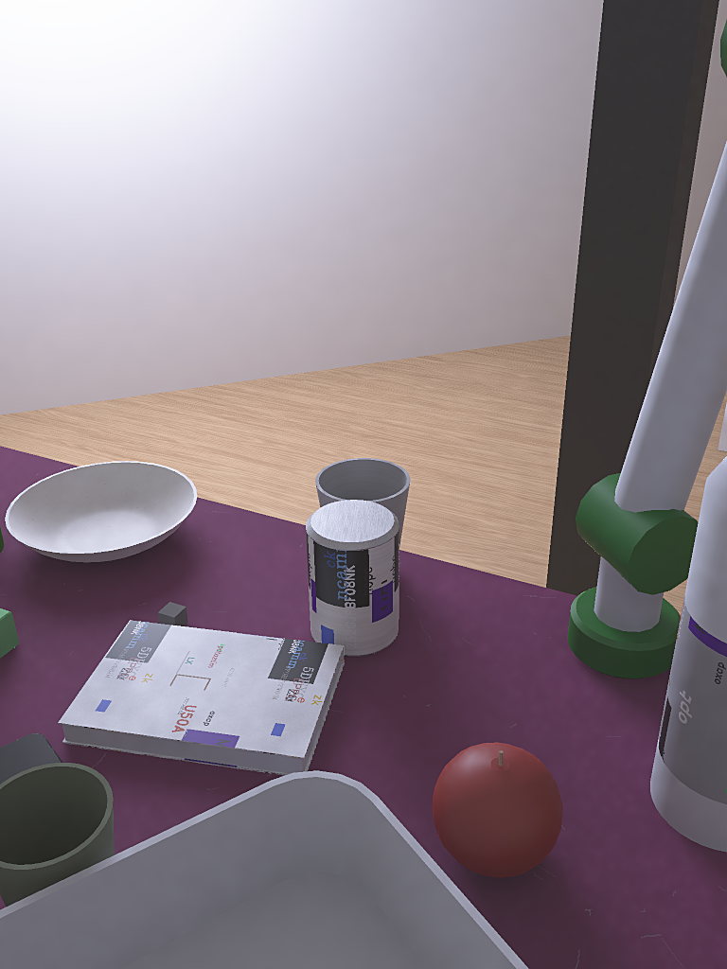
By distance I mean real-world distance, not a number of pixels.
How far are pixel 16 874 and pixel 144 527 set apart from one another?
489mm

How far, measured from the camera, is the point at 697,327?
0.625 m

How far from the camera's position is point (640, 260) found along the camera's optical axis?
1704 millimetres

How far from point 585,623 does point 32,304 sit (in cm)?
297.9

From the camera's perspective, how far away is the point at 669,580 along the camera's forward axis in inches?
27.38

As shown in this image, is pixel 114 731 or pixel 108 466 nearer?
pixel 114 731

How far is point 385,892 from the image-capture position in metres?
0.537

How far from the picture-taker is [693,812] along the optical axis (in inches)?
22.99

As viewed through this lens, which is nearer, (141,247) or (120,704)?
(120,704)

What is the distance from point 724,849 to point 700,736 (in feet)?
0.280

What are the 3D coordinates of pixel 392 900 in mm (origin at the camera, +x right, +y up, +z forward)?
(16, -237, 531)

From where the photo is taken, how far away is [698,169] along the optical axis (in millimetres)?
3947

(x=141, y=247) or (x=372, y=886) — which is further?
(x=141, y=247)

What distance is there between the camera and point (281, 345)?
3.674m

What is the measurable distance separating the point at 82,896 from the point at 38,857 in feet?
0.270

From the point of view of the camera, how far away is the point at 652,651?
714mm

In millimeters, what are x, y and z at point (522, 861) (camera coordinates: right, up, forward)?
(92, -219, 539)
